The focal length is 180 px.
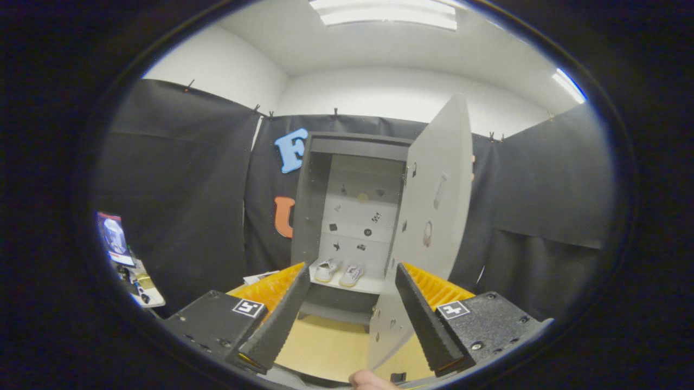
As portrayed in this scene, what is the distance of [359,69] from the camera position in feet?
4.430

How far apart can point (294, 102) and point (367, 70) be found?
2.824 feet

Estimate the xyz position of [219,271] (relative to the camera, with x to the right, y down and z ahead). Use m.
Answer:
(-0.962, 0.577, 0.931)

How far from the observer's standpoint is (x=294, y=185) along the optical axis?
3.690 ft

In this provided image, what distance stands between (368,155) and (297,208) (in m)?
0.298

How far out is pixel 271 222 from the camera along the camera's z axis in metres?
1.121

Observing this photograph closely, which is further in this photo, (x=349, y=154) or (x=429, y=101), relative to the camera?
(x=429, y=101)

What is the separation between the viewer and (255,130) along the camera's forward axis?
1.156 meters

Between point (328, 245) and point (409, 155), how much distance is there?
0.584 m

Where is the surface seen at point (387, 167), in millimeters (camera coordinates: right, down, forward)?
(163, -185, 794)

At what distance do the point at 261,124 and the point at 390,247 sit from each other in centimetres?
139.9

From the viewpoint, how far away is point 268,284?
4.11 inches

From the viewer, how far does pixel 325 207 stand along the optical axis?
0.832m

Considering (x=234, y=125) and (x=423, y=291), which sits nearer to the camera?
(x=423, y=291)

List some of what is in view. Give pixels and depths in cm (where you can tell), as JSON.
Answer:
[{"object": "shoes", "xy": [351, 277], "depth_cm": 62.6}, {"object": "pale wooden floor", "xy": [325, 346]}]

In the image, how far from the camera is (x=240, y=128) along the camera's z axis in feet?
3.348

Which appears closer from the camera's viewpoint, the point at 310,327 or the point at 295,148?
the point at 310,327

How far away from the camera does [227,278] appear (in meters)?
0.977
